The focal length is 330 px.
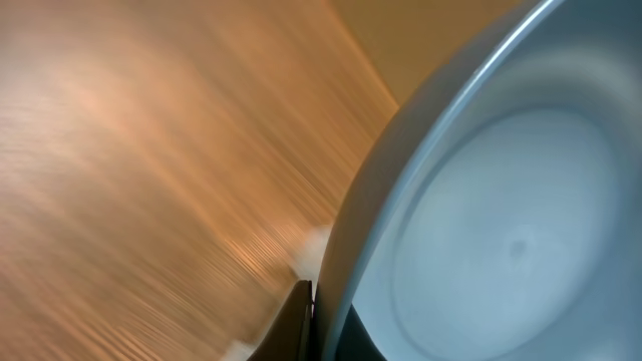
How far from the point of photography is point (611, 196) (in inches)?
5.46

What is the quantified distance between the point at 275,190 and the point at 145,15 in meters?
0.241

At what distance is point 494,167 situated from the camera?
118 millimetres

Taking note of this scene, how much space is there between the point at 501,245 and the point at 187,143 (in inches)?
12.79

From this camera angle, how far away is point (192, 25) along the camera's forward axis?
1.248ft

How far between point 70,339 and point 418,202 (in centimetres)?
33.0

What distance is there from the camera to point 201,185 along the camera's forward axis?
36.1 cm

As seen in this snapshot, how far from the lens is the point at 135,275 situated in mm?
314

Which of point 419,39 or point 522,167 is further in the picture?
point 419,39

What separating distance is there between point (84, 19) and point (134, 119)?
0.352 ft

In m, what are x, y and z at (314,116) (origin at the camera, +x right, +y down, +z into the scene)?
(-0.011, -0.092, 0.463)

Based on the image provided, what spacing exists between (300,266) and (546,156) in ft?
1.099

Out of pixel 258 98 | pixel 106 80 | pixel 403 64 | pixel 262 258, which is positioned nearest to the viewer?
pixel 106 80

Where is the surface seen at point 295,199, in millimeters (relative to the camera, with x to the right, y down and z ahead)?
(-35, 23, 427)

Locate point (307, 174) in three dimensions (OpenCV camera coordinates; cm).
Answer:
(-2.0, -0.9, 44.2)

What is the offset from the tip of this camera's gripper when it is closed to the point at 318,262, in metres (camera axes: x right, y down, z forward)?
(-0.004, 0.073, 0.336)

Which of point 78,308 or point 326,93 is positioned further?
point 326,93

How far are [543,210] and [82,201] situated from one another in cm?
35.3

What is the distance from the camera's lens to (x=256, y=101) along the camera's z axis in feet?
1.359

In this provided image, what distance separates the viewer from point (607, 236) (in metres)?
0.143

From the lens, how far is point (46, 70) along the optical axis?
297 millimetres

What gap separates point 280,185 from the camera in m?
0.417

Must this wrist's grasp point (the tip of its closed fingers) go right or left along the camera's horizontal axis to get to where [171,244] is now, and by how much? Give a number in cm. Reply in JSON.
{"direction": "left", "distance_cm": 15.5}

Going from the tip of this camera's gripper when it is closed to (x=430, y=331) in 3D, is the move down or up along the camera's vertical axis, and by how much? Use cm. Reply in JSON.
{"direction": "down", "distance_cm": 2.4}

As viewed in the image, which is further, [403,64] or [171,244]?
[403,64]

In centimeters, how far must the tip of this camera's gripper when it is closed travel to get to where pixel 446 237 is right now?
5.4

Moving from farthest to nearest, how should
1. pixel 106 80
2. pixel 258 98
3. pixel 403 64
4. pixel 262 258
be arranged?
pixel 403 64 > pixel 258 98 > pixel 262 258 > pixel 106 80
